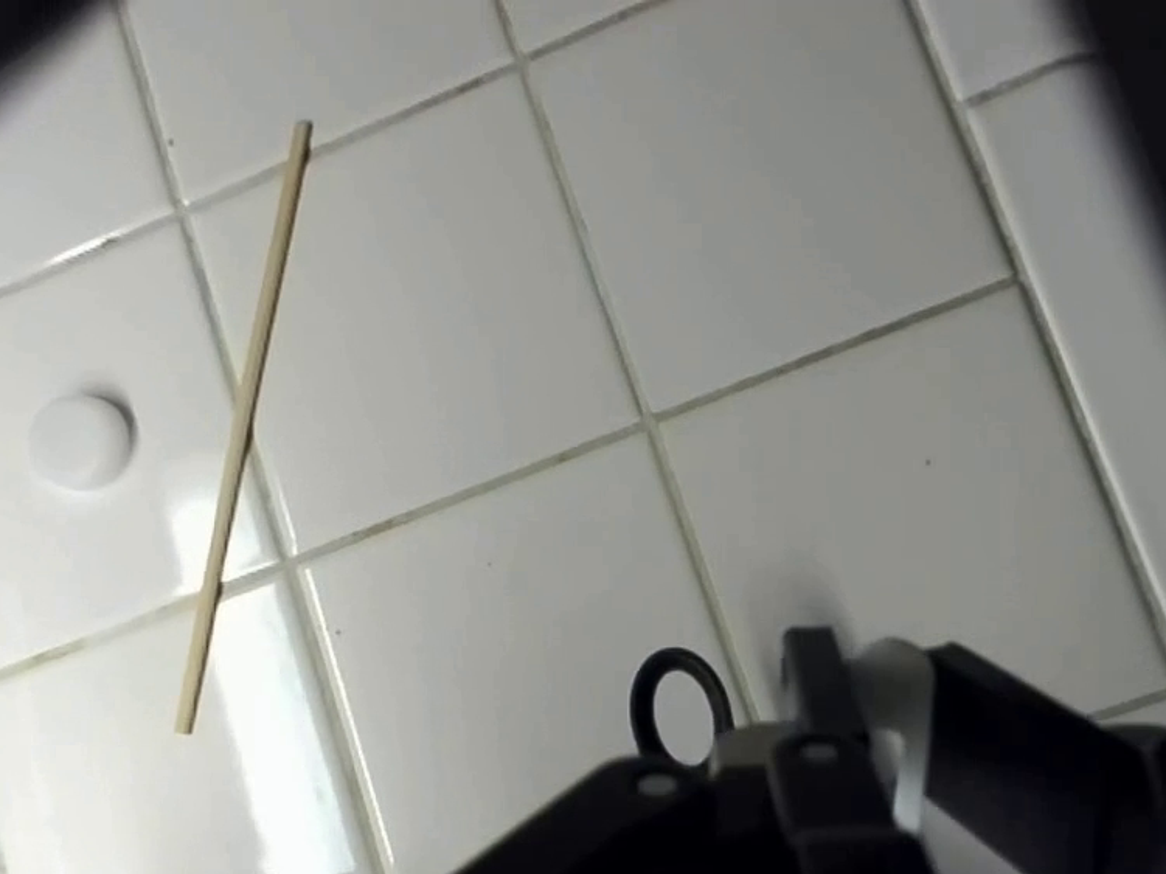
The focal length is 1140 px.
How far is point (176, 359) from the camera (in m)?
0.34
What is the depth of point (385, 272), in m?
0.33
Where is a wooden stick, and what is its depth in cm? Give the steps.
Pixel: (300, 134)
Endpoints: (181, 733), (303, 121)
Size in the image = √((303 − 181)² + (733 − 121)²) = 624 px
Physical size ≈ 18.3 cm
Distance from the camera = focal length × physical size ÷ size in the image = 1140 × 18.3 ÷ 624 = 33.4 cm
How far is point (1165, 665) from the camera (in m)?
0.28
